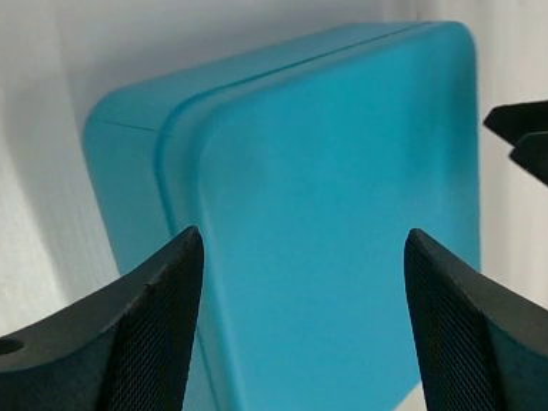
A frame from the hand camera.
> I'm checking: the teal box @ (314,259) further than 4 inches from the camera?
Yep
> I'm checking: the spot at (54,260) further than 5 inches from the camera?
Yep
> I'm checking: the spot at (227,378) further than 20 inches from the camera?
Nope
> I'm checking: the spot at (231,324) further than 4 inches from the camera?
Yep
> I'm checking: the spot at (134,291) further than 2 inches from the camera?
Yep
